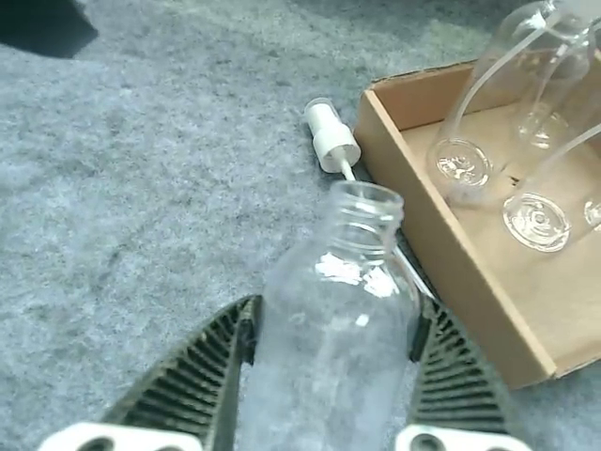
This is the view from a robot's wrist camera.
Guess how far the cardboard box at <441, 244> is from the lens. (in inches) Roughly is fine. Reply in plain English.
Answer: From the lens, the cardboard box at <441, 244> is about 7 inches away.
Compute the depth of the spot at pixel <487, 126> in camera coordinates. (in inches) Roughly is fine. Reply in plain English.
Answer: Looking through the camera, the spot at pixel <487, 126> is about 10 inches away.
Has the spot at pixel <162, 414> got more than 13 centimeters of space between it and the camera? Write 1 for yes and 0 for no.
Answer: 0
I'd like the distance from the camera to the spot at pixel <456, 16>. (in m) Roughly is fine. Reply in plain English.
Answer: Relative to the camera, the spot at pixel <456, 16> sits at a depth of 0.32 meters.
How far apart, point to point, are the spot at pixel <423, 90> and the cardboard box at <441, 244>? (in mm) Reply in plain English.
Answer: distance from the spot at pixel <423, 90> to the cardboard box at <441, 244> is roughly 96 millimeters
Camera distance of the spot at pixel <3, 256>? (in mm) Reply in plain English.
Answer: Looking through the camera, the spot at pixel <3, 256> is about 192 millimeters away.
